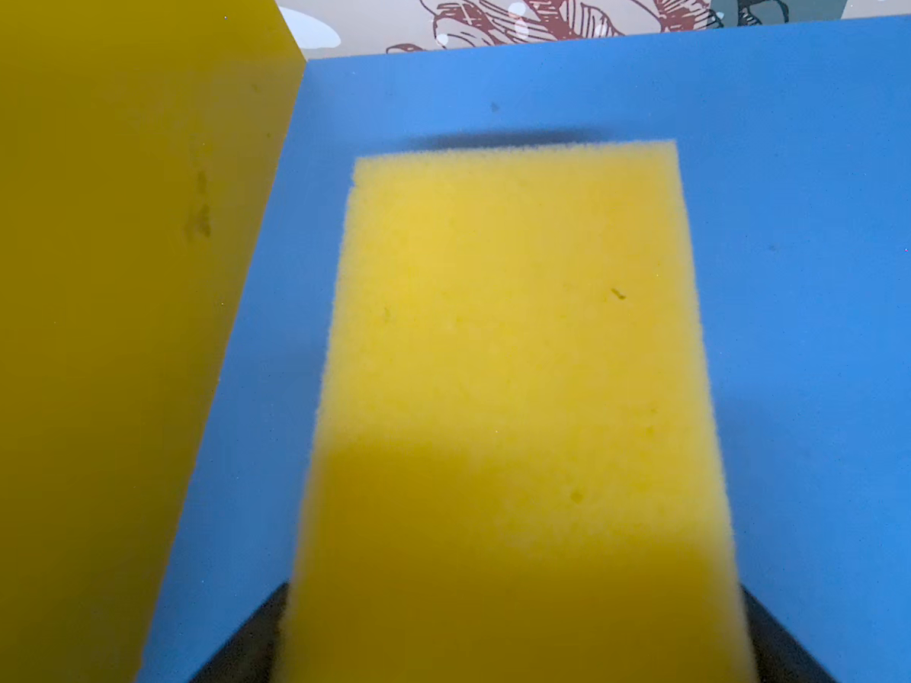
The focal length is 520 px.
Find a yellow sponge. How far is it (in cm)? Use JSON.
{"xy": [513, 602], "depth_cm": 7.5}
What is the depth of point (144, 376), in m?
0.110
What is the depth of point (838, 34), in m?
0.152
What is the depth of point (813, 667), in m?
0.073
